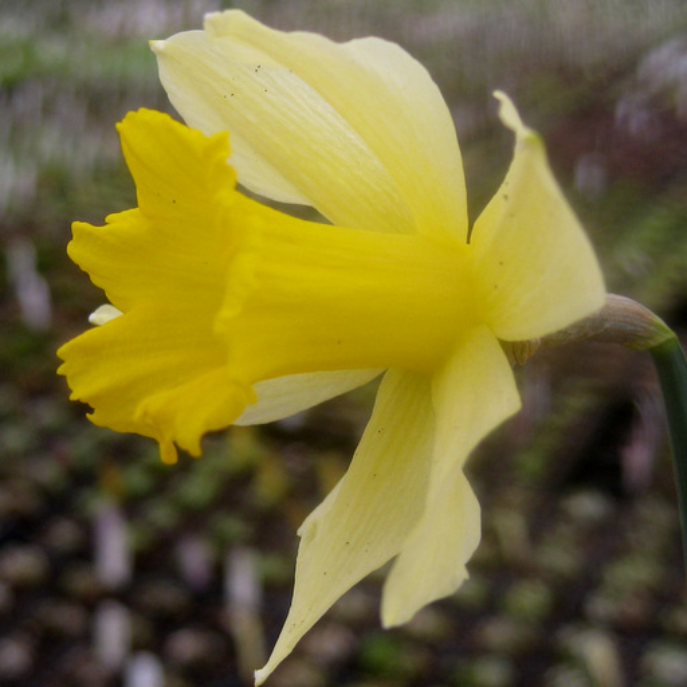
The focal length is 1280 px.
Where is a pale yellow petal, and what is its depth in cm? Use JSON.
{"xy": [322, 121], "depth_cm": 15.4}
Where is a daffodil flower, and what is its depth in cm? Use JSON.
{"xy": [328, 290], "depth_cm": 14.2}
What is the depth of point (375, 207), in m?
0.15
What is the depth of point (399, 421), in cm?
15.6
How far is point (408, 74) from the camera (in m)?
0.15
